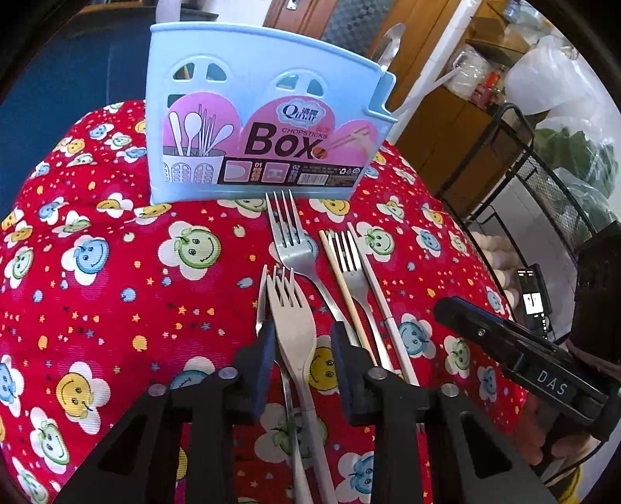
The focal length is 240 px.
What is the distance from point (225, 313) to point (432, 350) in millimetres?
149

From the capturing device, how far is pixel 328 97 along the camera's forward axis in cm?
12.4

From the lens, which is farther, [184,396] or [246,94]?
[246,94]

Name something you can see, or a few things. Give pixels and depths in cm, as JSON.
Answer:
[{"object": "white chopstick", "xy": [380, 295], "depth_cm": 16.6}, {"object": "wooden chopstick", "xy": [342, 279], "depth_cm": 16.3}, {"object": "red smiley tablecloth", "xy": [117, 271], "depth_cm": 11.0}, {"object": "beige plastic fork", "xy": [291, 330], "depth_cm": 12.3}, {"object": "metal fork", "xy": [291, 240], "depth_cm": 17.0}]

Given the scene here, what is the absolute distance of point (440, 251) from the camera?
0.744 feet

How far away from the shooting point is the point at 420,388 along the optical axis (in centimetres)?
6.9

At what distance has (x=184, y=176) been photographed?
14.3cm

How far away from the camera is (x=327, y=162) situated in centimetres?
17.5

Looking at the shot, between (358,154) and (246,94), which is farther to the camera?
(358,154)

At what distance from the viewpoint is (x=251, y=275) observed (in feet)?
0.473

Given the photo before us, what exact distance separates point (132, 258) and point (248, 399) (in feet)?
0.359

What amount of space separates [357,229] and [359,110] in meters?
0.100

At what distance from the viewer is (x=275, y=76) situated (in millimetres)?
104

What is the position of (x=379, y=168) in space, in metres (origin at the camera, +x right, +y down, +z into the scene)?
(0.109, -0.144, 0.322)

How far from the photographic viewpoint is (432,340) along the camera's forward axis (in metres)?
0.161

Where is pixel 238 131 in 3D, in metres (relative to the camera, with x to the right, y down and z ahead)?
(-0.041, -0.083, 0.128)

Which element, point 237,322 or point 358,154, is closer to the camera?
point 237,322

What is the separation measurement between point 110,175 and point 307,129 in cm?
18.8
